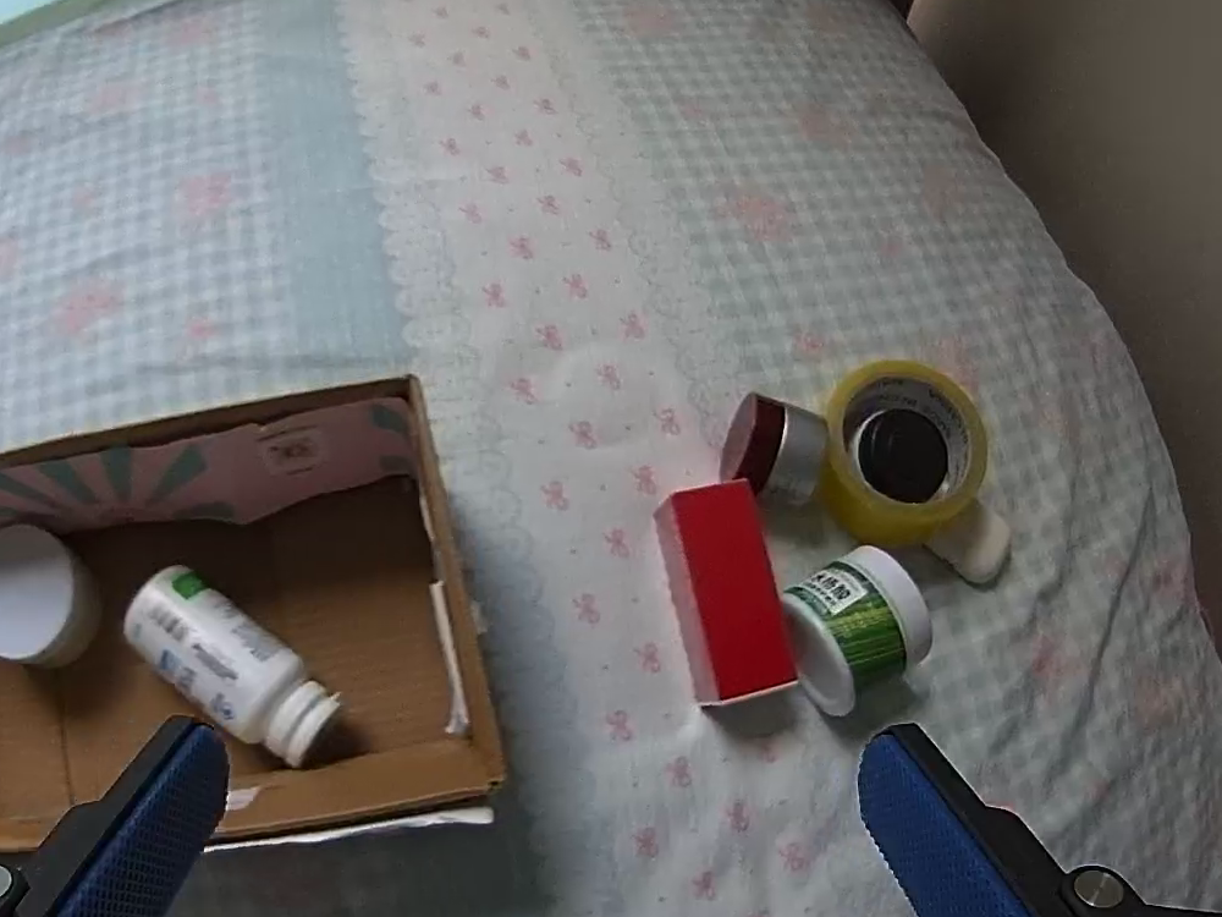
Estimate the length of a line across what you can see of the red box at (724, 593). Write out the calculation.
True size ≈ 10.2 cm
Edge pixels: (699, 487), (749, 697)
Size in pixels = √((749 - 699)² + (697 - 487)²) = 216 px
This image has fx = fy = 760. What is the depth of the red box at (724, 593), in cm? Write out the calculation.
Depth = focal length × true size / size in pixels = 760 × 10.2 / 216 = 35.9 cm
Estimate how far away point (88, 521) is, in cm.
33.6
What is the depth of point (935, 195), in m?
0.470
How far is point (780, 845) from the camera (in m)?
0.337
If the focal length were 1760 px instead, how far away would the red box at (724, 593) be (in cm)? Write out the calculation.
Depth = focal length × true size / size in pixels = 1760 × 10.2 / 216 = 83.1 cm
